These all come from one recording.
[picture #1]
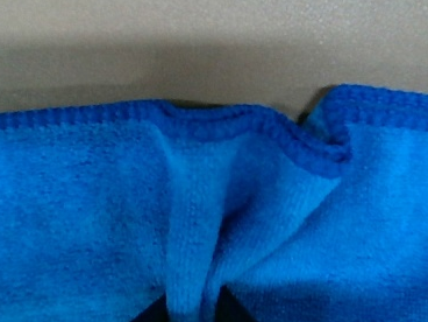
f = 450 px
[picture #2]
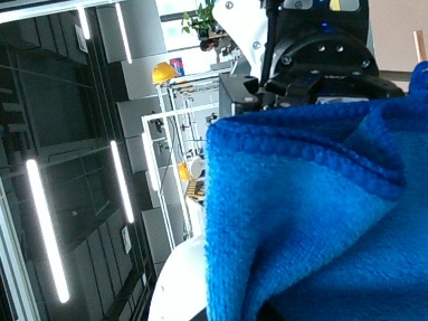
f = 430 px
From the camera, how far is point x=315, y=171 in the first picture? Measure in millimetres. 127
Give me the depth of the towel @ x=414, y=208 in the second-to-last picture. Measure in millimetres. 137
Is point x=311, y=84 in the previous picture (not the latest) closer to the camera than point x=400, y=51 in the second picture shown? Yes
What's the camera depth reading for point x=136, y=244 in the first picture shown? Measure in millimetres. 144
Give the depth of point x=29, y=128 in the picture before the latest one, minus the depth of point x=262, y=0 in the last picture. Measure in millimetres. -108
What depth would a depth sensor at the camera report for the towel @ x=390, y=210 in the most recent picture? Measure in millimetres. 132
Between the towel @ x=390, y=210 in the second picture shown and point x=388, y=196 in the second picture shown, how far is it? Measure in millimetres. 14
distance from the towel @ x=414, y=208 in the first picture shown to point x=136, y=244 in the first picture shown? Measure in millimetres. 87
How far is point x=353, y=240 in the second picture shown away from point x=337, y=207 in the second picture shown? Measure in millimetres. 13
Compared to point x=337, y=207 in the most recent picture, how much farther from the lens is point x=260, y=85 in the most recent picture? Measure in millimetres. 123
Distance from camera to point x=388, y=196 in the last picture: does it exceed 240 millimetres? No
